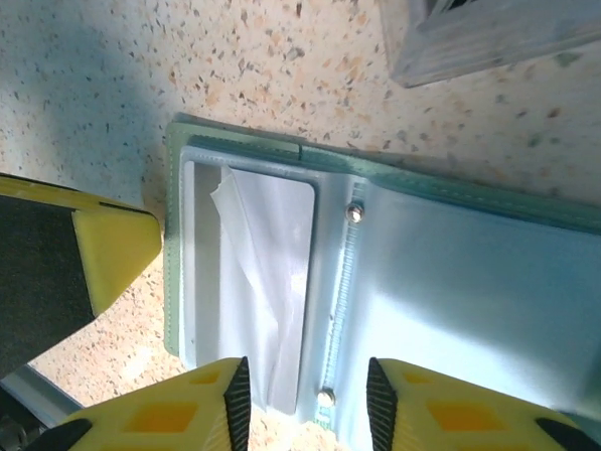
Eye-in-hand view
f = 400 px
how far away is the small grey box at (x=503, y=26) from the camera in this shot Answer: It's roughly 9.2 centimetres from the lens.
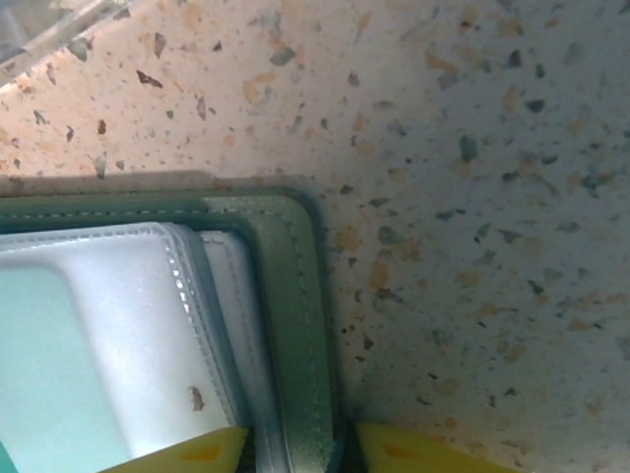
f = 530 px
how far away is the grey-green bifold card holder at (x=294, y=274) from the camera in this shot Answer: It's roughly 7.9 centimetres from the lens.
